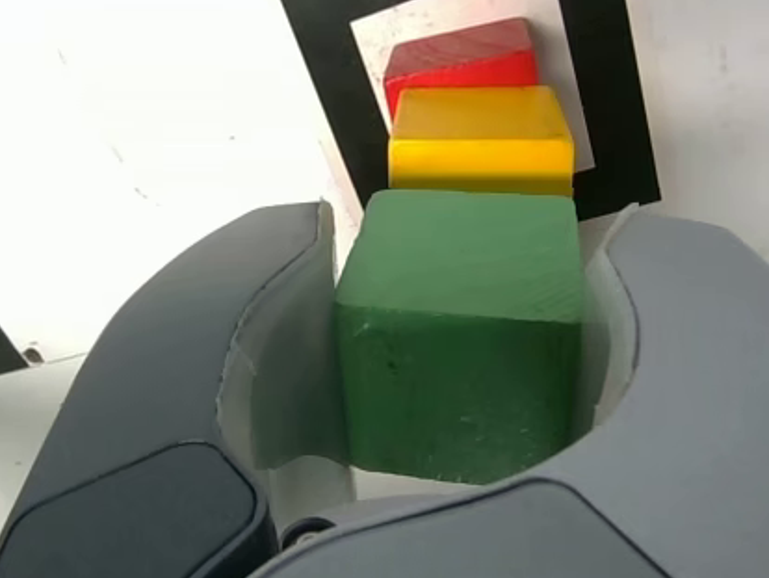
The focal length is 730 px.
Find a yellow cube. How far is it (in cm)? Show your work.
Pixel: (459, 138)
Opposite edges: (391, 140), (571, 140)
Size in the image = 571 - 391 = 180 px
True size ≈ 3.7 cm
Depth = focal length · true size / size in the image = 730 · 3.7 / 180 = 15.0 cm
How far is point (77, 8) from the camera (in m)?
0.24
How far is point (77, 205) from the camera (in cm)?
27.5
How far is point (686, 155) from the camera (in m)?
0.23
